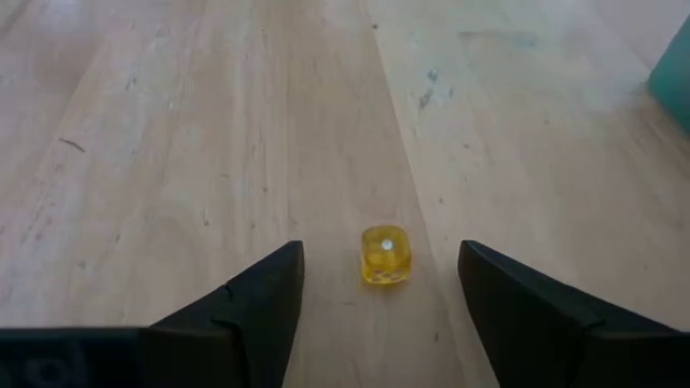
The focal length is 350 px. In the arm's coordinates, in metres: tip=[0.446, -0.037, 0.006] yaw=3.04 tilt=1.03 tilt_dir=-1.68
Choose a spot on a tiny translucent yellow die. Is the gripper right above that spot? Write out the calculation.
Tiny translucent yellow die: at (386, 258)
Spot straight below the gripper: (380, 254)
Error right in the picture ≈ 0.000 m
Error up in the picture ≈ -0.004 m
Picture right, in the arm's axes = (cos(yaw), sin(yaw)) = (cos(3.04), sin(3.04)) = (-0.995, 0.101)
Picture up, in the arm's axes = (-sin(yaw), cos(yaw)) = (-0.101, -0.995)
Move = error right * picture right + error up * picture up = 0.000 * (-0.995, 0.101) + (-0.004) * (-0.101, -0.995) = (0.000, 0.004) m
New position = tip + move = (0.446, -0.037) + (0.000, 0.004) = (0.446, -0.033) m
Distance to move = sqrt(0.000^2 + 0.004^2) = 0.004 m
Lined up (within 0.02 m)? 0.004 < 0.02, so yes
